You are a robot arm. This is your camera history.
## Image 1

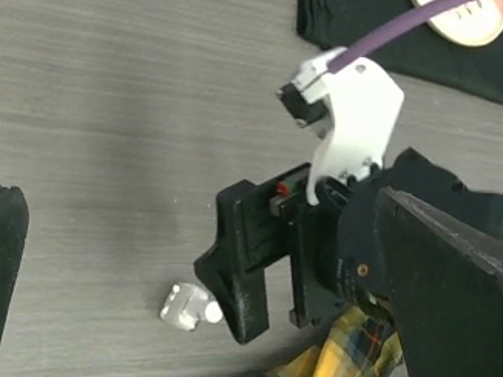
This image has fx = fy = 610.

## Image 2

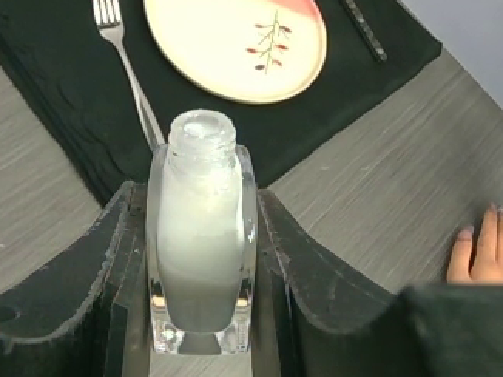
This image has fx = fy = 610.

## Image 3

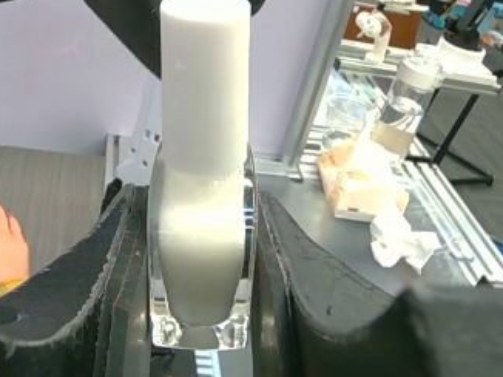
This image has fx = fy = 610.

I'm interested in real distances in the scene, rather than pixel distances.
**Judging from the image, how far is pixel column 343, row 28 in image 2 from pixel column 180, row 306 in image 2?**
24.7 inches

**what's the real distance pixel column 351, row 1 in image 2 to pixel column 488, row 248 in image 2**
12.5 inches

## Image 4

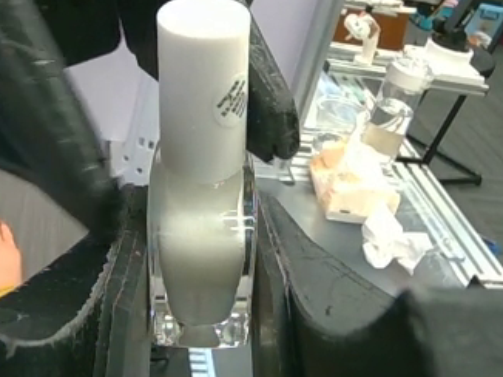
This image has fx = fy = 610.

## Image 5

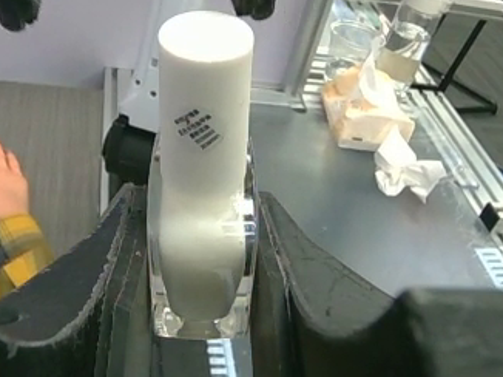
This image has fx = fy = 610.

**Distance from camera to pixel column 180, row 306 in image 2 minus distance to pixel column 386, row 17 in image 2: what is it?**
-24.1 inches

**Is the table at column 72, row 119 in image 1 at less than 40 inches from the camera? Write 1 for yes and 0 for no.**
1

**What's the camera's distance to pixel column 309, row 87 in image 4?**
36.2 inches

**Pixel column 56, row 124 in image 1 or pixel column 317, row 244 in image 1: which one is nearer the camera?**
pixel column 317, row 244 in image 1

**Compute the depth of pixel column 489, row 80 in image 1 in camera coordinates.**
31.0 inches

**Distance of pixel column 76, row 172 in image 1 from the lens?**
19.3 inches

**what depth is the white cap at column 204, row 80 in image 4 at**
3.8 inches

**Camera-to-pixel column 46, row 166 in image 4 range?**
4.1 inches

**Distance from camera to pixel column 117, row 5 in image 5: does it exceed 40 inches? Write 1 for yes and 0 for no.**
0

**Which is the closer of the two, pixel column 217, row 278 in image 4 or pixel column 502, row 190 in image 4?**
pixel column 217, row 278 in image 4

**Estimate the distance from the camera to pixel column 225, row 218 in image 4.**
4.4 inches

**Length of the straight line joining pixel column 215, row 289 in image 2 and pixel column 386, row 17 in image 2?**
26.7 inches

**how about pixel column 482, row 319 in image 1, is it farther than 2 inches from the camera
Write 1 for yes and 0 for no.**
1

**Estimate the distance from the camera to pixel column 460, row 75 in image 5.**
118.6 inches

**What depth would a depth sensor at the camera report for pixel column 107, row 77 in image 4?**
34.2 inches

